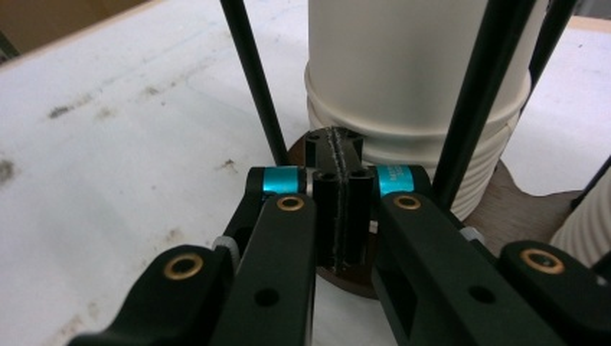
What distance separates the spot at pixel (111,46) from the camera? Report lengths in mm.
~326 millimeters

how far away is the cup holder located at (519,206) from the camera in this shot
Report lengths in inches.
~5.4 inches

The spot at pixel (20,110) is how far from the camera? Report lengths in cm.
~25.8 centimeters

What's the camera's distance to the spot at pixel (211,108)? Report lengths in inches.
~8.8 inches

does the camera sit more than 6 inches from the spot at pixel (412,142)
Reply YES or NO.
NO

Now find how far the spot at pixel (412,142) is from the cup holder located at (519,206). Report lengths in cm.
~8.6 centimeters

